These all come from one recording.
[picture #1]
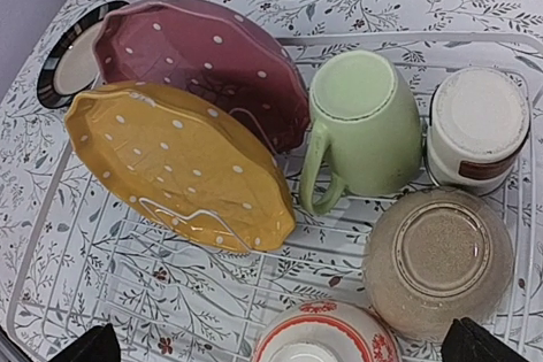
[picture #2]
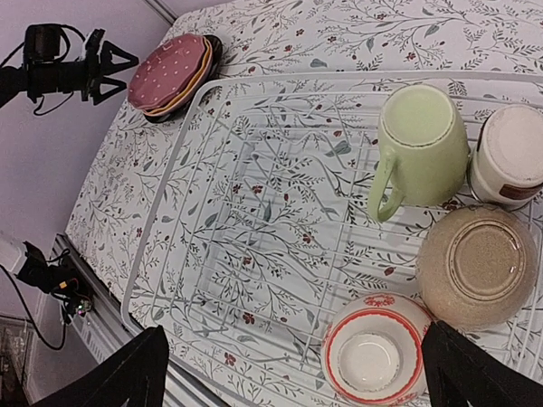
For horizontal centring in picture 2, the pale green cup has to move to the left.
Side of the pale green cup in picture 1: right.
